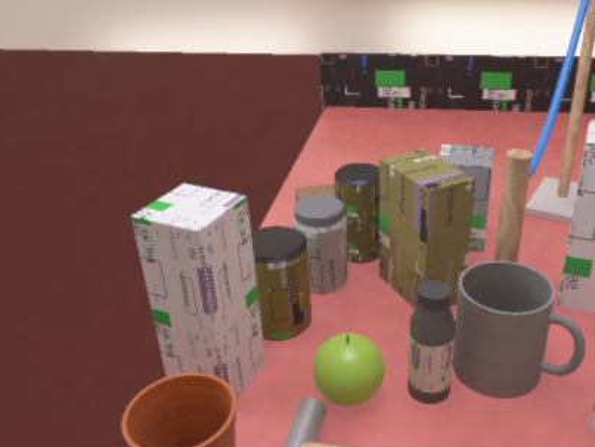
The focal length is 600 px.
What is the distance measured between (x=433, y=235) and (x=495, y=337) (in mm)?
143

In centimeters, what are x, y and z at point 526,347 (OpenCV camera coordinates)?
(21.3, 11.6, 53.8)

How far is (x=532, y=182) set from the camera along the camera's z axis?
0.99m

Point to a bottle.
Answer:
(431, 344)

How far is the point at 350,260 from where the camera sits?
2.618ft

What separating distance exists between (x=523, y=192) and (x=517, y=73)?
2.576ft

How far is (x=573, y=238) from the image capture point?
0.64 meters

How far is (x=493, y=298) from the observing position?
617 mm

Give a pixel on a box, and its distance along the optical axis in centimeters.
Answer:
(424, 222), 63.3 centimeters

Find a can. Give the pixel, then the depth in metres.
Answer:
(282, 281), 0.630 metres

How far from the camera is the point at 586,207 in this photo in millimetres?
617

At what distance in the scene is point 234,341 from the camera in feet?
1.87

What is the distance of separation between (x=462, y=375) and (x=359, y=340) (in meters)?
0.12

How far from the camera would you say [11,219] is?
261.7 cm

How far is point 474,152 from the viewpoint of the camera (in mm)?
785

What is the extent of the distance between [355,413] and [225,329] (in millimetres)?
148

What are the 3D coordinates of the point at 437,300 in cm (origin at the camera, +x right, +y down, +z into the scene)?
(12.4, 6.8, 51.8)
